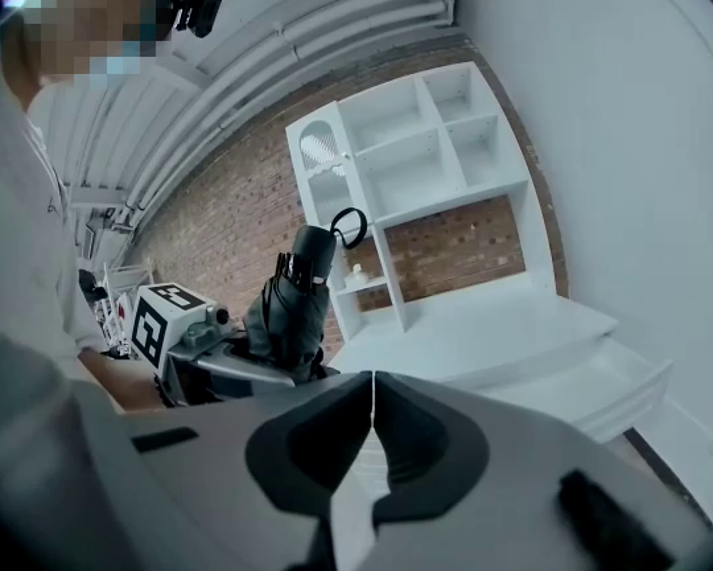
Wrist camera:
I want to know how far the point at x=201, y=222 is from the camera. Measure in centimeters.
Its depth is about 162.4 centimeters.
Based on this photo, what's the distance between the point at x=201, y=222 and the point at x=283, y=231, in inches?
My estimate is 41.2 inches.
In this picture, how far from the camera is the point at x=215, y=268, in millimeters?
Around 1631 millimeters.
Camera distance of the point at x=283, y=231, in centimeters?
It's about 134.0 centimeters away.
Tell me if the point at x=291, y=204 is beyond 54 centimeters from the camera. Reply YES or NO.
YES
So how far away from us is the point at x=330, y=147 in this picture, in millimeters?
It's 824 millimeters away.
